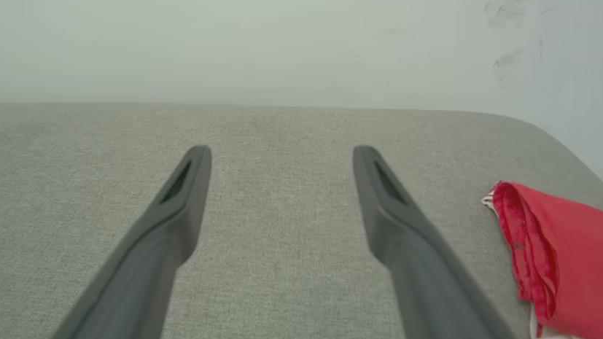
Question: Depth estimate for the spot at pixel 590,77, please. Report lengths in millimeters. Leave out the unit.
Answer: 651

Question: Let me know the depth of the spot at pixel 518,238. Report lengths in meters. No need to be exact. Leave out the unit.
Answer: 0.30

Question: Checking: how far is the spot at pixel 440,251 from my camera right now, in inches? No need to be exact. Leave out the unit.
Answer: 3

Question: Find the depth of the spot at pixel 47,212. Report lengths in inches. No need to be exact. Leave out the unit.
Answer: 12

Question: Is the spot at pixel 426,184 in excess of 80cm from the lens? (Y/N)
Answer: N

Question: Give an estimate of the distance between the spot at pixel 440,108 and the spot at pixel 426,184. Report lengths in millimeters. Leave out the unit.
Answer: 383

